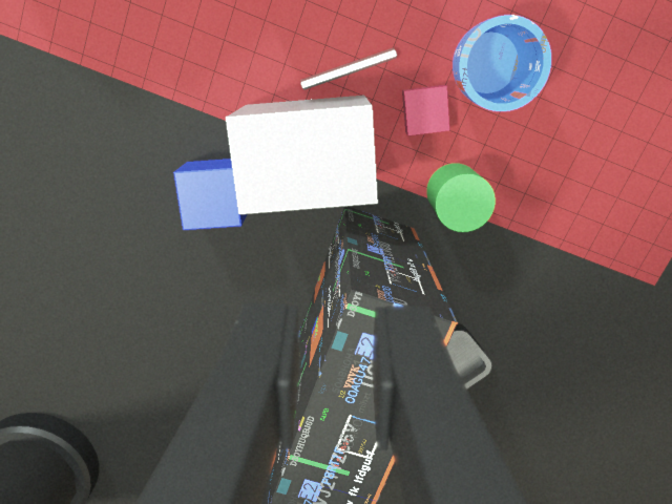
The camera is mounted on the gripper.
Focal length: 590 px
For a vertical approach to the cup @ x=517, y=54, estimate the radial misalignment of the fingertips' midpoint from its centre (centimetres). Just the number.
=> 11
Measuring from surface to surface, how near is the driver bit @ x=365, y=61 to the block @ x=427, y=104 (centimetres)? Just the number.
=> 2
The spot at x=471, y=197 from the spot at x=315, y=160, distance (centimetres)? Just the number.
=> 10
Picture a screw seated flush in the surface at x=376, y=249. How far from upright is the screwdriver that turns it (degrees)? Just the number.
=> 90
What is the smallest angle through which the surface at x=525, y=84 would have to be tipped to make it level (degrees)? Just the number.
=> 87
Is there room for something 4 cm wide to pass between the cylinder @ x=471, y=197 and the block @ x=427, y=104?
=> No.
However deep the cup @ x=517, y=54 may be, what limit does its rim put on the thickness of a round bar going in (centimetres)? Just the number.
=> 4
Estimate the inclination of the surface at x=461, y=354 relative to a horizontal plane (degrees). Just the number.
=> 0
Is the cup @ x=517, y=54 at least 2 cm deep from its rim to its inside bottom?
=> Yes.
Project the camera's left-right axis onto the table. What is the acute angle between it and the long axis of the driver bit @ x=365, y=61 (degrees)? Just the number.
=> 18
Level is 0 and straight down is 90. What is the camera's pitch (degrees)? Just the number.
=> 71
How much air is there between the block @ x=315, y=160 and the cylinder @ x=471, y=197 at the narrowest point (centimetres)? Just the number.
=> 4
